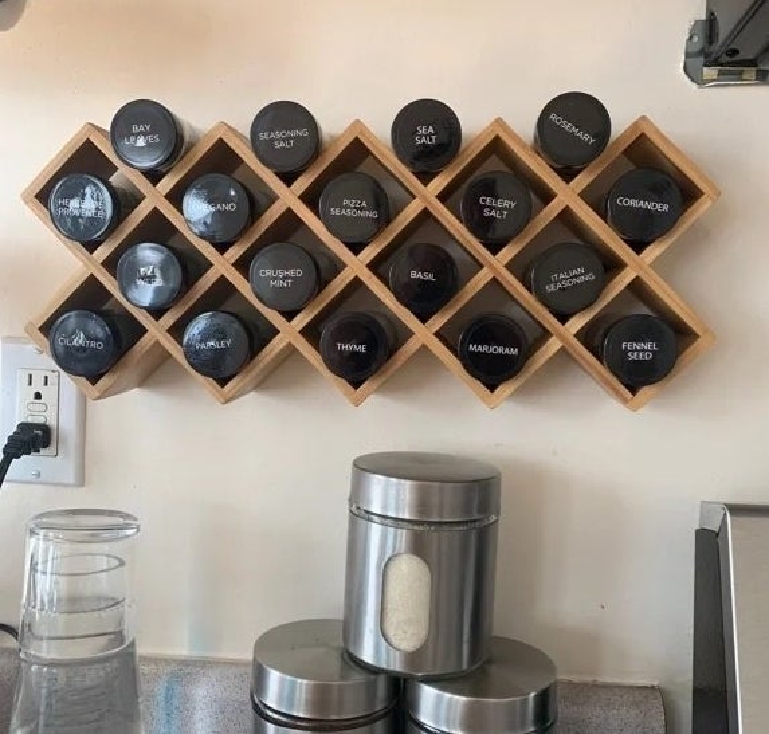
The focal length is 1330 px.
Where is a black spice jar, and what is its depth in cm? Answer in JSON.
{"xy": [90, 341], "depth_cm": 88.0}
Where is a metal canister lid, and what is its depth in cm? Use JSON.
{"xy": [424, 486], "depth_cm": 81.3}
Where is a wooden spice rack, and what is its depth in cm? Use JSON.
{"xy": [367, 267], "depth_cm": 87.0}
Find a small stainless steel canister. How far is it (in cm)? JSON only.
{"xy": [422, 562], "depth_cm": 81.8}
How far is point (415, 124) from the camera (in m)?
0.845
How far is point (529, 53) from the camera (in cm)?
90.7
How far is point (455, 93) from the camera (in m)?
0.913
